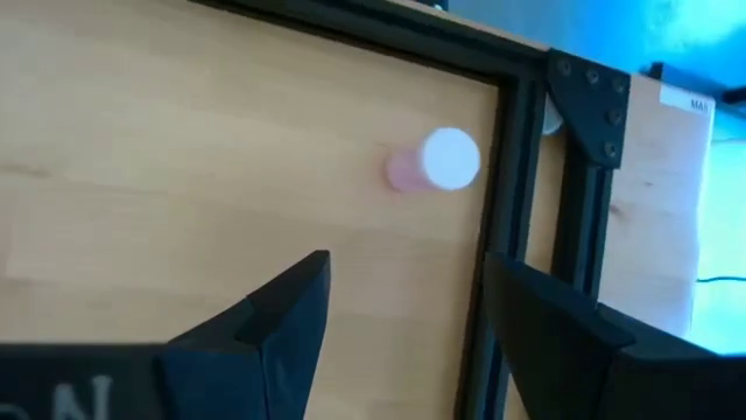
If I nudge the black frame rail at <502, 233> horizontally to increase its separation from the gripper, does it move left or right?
Right
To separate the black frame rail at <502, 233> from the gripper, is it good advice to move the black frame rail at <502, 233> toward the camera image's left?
No
